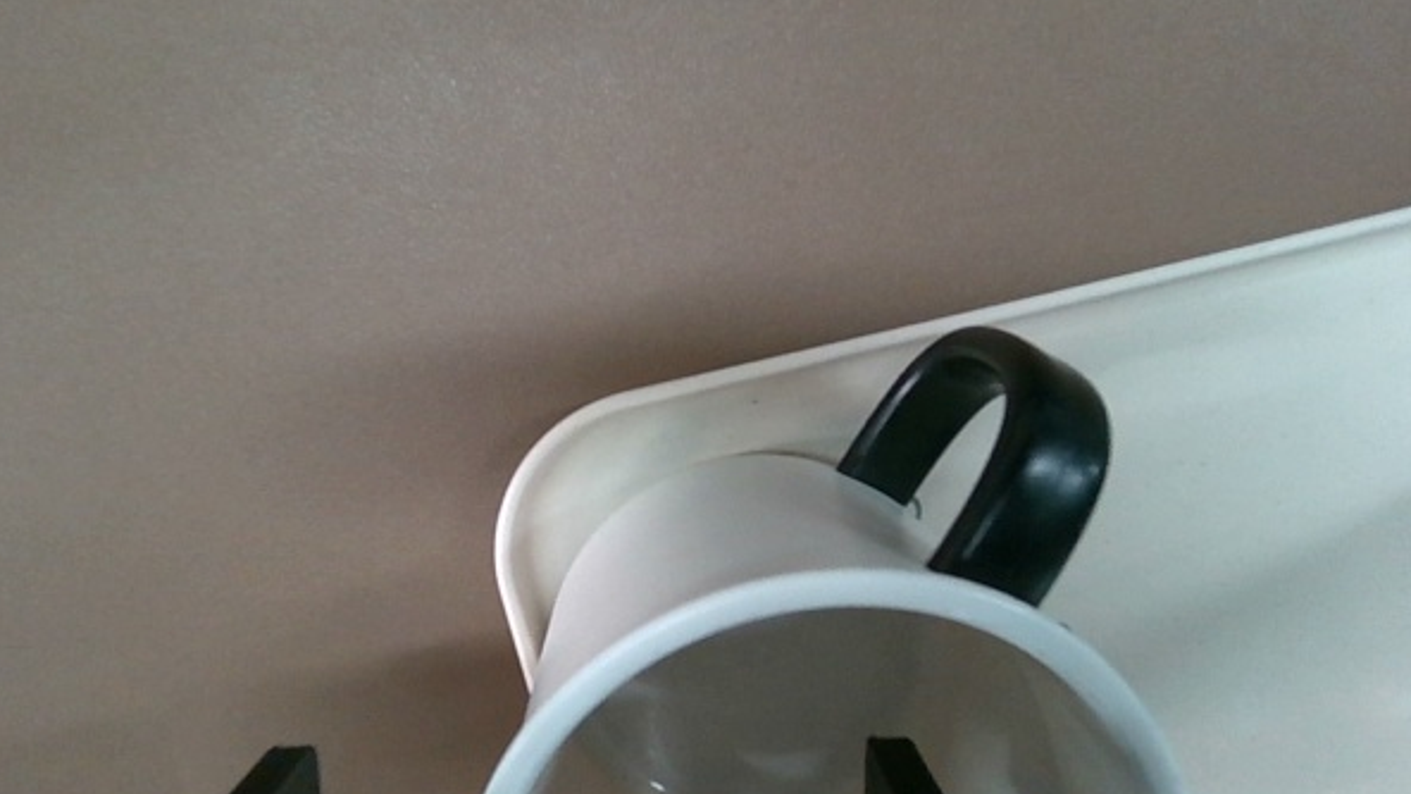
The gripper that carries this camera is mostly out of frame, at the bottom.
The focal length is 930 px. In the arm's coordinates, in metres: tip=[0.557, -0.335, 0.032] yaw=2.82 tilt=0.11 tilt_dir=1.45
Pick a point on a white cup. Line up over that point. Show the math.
White cup: pixel (747, 780)
Going straight down, the gripper lands at: (605, 659)
Offset right in the image ≈ 0.032 m
Offset up in the image ≈ -0.028 m
Image right, in the arm's axes = (cos(yaw), sin(yaw)) = (cos(2.82), sin(2.82)) = (-0.949, 0.316)
Image up, in the arm's axes = (-sin(yaw), cos(yaw)) = (-0.316, -0.949)
Move = offset right × image right + offset up × image up = 0.032 × (-0.949, 0.316) + (-0.028) × (-0.316, -0.949) = (-0.022, 0.037) m
New position = tip + move = (0.557, -0.335) + (-0.022, 0.037) = (0.535, -0.298) m
Length of the move = √((-0.022)² + 0.037²) = 0.043 m
Lined up before moving (within 0.02 m)? 0.043 ≥ 0.02, so no
